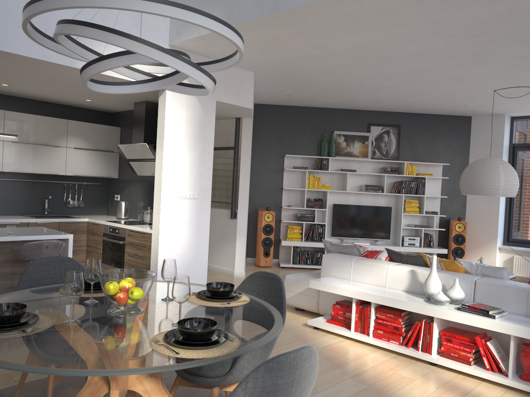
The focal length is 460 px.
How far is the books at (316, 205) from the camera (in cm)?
849.1
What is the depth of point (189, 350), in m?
1.847
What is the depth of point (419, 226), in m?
8.531
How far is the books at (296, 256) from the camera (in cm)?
841.1
